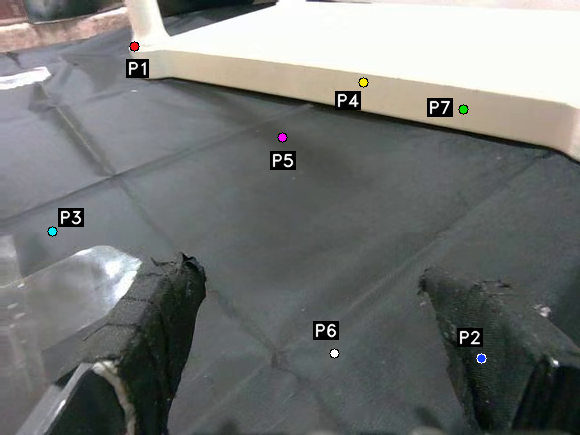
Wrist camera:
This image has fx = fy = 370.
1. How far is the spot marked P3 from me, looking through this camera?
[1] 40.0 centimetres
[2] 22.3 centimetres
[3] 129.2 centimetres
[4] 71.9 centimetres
2
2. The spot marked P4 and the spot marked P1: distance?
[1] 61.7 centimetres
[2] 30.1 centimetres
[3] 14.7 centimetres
2
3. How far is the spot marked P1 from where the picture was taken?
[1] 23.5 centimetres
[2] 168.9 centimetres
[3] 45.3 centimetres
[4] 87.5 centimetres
3
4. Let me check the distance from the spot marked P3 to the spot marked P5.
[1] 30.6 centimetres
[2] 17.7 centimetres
2
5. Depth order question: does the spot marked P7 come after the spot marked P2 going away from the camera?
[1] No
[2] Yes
2
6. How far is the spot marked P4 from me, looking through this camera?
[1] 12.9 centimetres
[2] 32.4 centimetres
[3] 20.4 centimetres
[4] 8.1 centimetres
2
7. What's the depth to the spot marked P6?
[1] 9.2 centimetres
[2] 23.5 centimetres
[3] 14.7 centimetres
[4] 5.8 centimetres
3
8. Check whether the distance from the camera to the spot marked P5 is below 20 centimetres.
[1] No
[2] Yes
1
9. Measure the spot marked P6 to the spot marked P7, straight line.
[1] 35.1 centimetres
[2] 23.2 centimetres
2
